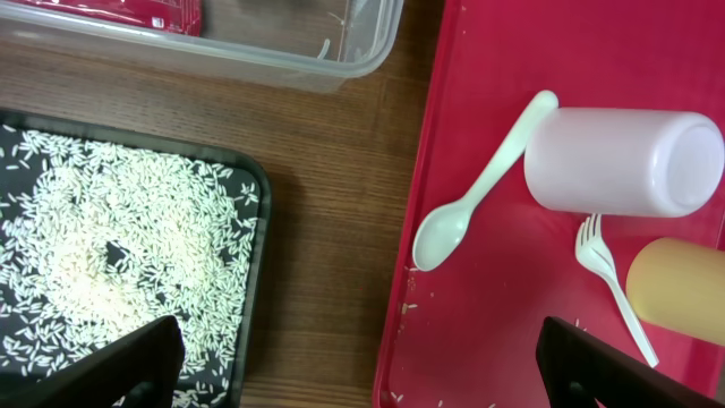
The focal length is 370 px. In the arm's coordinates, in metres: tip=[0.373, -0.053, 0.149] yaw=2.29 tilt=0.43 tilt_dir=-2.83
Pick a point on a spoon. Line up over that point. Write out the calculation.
Spoon: at (444, 226)
Where the gripper would land: (320, 237)
Gap right in the image ≈ 0.087 m
Gap up in the image ≈ 0.008 m
Image right, in the arm's axes = (cos(yaw), sin(yaw)) = (cos(2.29), sin(2.29)) = (-0.659, 0.752)
Image up, in the arm's axes = (-sin(yaw), cos(yaw)) = (-0.752, -0.659)
Move = gap right × image right + gap up × image up = 0.087 × (-0.659, 0.752) + 0.008 × (-0.752, -0.659) = (-0.063, 0.060) m
New position = tip + move = (0.373, -0.053) + (-0.063, 0.060) = (0.310, 0.007) m
Distance to move = √((-0.063)² + 0.060²) = 0.087 m
Lined up before the move (within 0.02 m)? 0.087 ≥ 0.02, so no
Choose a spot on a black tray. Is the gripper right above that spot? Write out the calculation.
Black tray: at (24, 120)
Where the gripper would land: (320, 237)
Gap right in the image ≈ -0.171 m
Gap up in the image ≈ 0.073 m
Image right, in the arm's axes = (cos(yaw), sin(yaw)) = (cos(2.29), sin(2.29)) = (-0.659, 0.752)
Image up, in the arm's axes = (-sin(yaw), cos(yaw)) = (-0.752, -0.659)
Move = gap right × image right + gap up × image up = -0.171 × (-0.659, 0.752) + 0.073 × (-0.752, -0.659) = (0.058, -0.177) m
New position = tip + move = (0.373, -0.053) + (0.058, -0.177) = (0.431, -0.230) m
Distance to move = √(0.058² + (-0.177)²) = 0.186 m
Lined up (within 0.02 m)? 0.186 ≥ 0.02, so no
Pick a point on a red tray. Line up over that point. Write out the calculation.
Red tray: at (620, 54)
Where the gripper would land: (320, 237)
Gap right in the image ≈ 0.230 m
Gap up in the image ≈ 0.139 m
Image right, in the arm's axes = (cos(yaw), sin(yaw)) = (cos(2.29), sin(2.29)) = (-0.659, 0.752)
Image up, in the arm's axes = (-sin(yaw), cos(yaw)) = (-0.752, -0.659)
Move = gap right × image right + gap up × image up = 0.230 × (-0.659, 0.752) + 0.139 × (-0.752, -0.659) = (-0.256, 0.081) m
New position = tip + move = (0.373, -0.053) + (-0.256, 0.081) = (0.117, 0.028) m
Distance to move = √((-0.256)² + 0.081²) = 0.269 m
Lined up before the move (within 0.02 m)? 0.269 ≥ 0.02, so no
